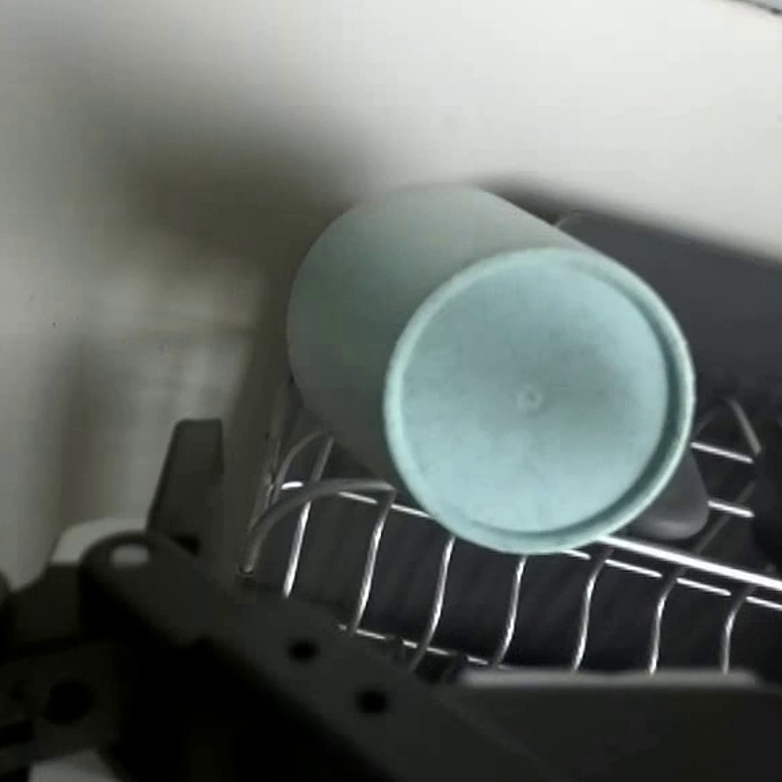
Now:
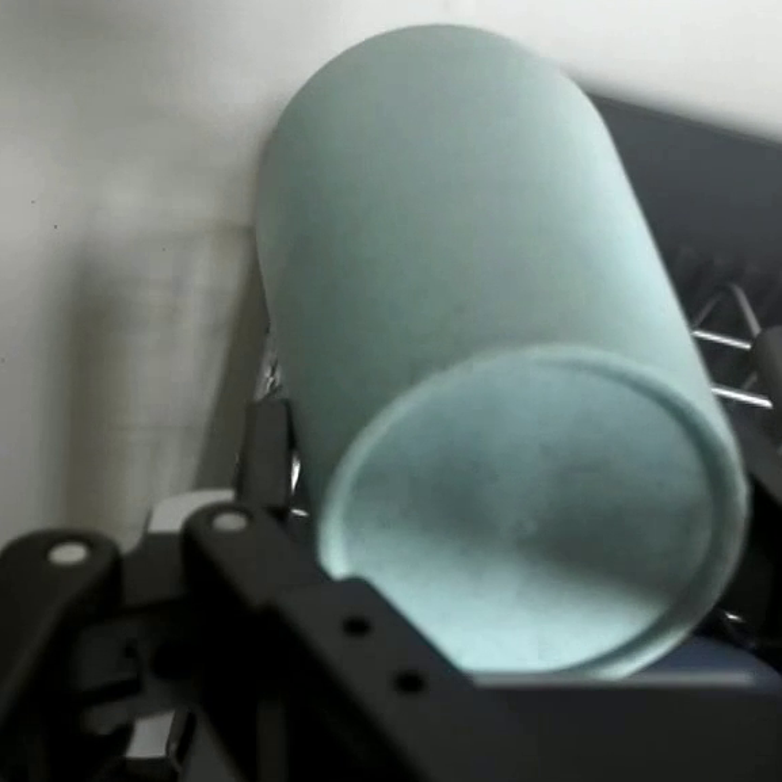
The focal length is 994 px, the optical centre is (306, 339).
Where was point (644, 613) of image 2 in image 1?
moved
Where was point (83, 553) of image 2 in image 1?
on the gripper
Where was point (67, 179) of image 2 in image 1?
[67, 279]
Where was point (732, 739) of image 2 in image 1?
on the gripper
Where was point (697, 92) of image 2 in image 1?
[691, 211]
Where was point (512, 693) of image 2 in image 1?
on the gripper
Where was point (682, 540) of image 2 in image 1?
moved
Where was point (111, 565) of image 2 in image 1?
on the gripper
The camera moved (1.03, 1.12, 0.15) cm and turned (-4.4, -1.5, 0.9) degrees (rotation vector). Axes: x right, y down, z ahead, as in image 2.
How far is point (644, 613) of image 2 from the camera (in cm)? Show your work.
In image 1: it moved, so can't triangulate
Estimated depth ~ 14.8 cm
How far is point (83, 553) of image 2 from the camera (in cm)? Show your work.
In image 1: it moves with the camera, so can't triangulate
Estimated depth ~ 11.3 cm
